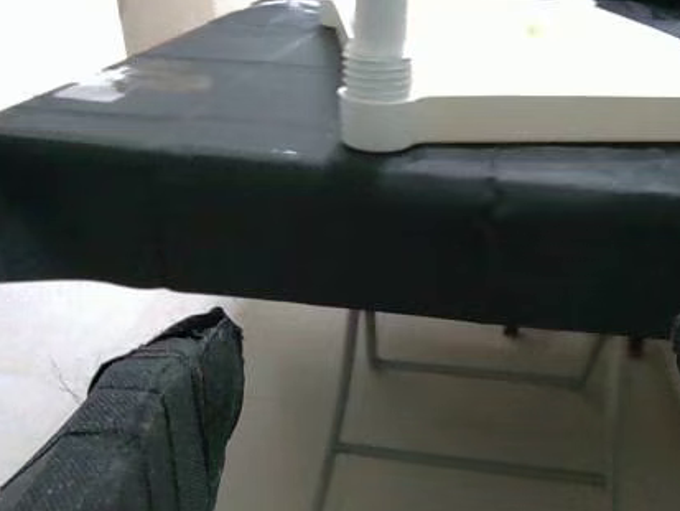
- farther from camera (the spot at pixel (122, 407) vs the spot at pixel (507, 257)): the spot at pixel (507, 257)
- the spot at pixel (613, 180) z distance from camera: 40.2 cm
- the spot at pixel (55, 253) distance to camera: 49.9 cm
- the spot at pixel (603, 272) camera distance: 40.5 cm
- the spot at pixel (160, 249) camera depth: 47.9 cm
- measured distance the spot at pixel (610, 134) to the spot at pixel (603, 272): 11.8 cm
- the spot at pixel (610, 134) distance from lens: 46.5 cm
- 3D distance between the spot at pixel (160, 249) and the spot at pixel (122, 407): 41.7 cm
